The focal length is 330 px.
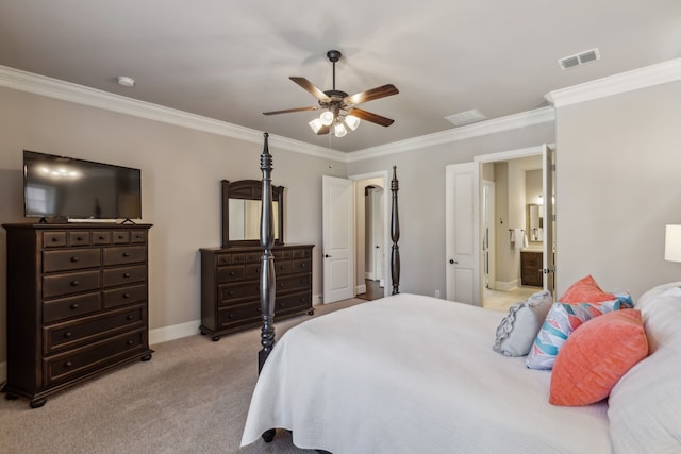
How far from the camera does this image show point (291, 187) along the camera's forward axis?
508 centimetres

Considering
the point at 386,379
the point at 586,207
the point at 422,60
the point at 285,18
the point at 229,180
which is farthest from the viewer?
the point at 229,180

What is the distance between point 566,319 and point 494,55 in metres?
2.09

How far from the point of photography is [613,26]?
221cm

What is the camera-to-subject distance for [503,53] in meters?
2.55

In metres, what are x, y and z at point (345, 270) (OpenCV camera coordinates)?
(0.08, 0.76, 5.68)

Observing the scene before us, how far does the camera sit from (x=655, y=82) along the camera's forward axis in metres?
2.83

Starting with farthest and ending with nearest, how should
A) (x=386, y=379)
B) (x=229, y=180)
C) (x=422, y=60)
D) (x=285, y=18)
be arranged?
(x=229, y=180), (x=422, y=60), (x=285, y=18), (x=386, y=379)

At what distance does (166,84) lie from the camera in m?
3.07

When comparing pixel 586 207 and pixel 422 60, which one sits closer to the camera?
pixel 422 60

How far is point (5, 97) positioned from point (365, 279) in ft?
20.6

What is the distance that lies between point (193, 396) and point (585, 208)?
3.89 metres

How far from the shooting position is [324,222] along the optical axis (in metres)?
5.37

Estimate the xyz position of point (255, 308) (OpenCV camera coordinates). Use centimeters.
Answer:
(-107, 104, 412)

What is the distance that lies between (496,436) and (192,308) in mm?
3708

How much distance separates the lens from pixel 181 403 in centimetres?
243

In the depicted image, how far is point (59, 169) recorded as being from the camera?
2713 millimetres

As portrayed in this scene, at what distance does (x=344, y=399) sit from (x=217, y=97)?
3099 millimetres

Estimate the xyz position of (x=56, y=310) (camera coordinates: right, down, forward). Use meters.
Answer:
(-2.20, 0.65, 2.53)

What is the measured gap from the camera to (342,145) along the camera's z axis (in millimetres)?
5324

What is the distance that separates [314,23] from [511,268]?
6.27m

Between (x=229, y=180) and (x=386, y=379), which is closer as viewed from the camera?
(x=386, y=379)

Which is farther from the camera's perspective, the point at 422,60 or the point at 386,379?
the point at 422,60
